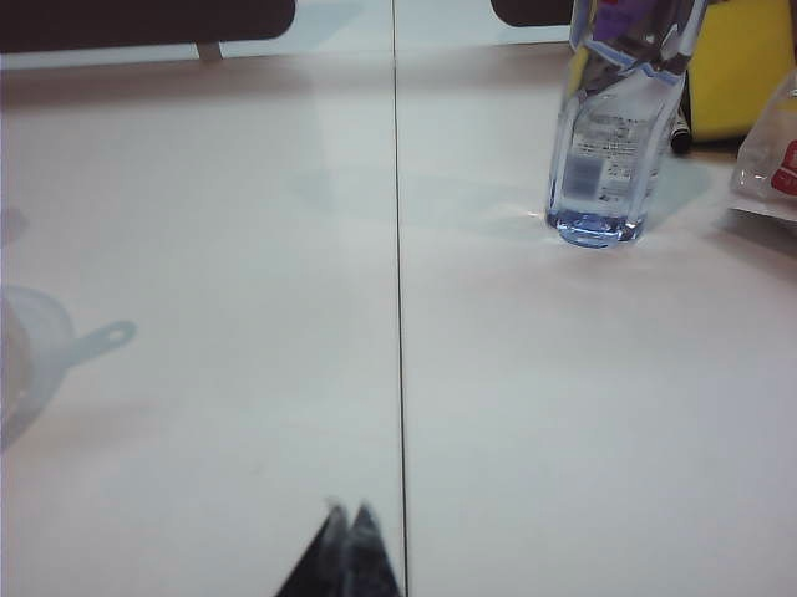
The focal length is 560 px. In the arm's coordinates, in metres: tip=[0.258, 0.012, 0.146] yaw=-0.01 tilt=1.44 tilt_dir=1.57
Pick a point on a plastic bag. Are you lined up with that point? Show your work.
Plastic bag: at (772, 163)
Where the gripper would land if it went straight down: below the picture
Offset right in the picture ~ 0.215 m
Offset up in the picture ~ 0.265 m
Picture right, in the arm's axes = (cos(yaw), sin(yaw)) = (cos(-0.01), sin(-0.01)) = (1.000, -0.010)
Picture up, in the arm's axes = (-sin(yaw), cos(yaw)) = (0.010, 1.000)
Move = offset right * picture right + offset up * picture up = 0.215 * (1.000, -0.010) + 0.265 * (0.010, 1.000) = (0.218, 0.263) m
Goal = tip + move = (0.258, 0.012) + (0.218, 0.263) = (0.476, 0.275) m
Distance to move = sqrt(0.218**2 + 0.263**2) = 0.342 m
Lined up (within 0.02 m)? 0.342 >= 0.02, so no
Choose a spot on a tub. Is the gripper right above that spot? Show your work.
Tub: at (19, 361)
Where the gripper would land if it went straight down: below the picture
Offset right in the picture ~ -0.195 m
Offset up in the picture ~ 0.146 m
Picture right, in the arm's axes = (cos(yaw), sin(yaw)) = (cos(-0.01), sin(-0.01)) = (1.000, -0.010)
Picture up, in the arm's axes = (-sin(yaw), cos(yaw)) = (0.010, 1.000)
Move = offset right * picture right + offset up * picture up = -0.195 * (1.000, -0.010) + 0.146 * (0.010, 1.000) = (-0.194, 0.148) m
Goal = tip + move = (0.258, 0.012) + (-0.194, 0.148) = (0.064, 0.160) m
Distance to move = sqrt((-0.194)**2 + 0.148**2) = 0.244 m
Lined up (within 0.02 m)? 0.244 >= 0.02, so no
